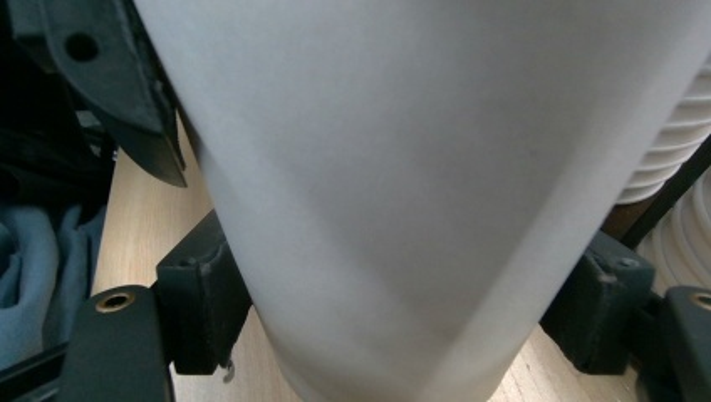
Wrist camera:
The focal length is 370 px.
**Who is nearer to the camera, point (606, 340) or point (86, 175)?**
point (606, 340)

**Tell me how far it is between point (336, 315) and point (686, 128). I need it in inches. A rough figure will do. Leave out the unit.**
7

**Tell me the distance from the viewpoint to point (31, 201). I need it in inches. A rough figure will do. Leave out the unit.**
10

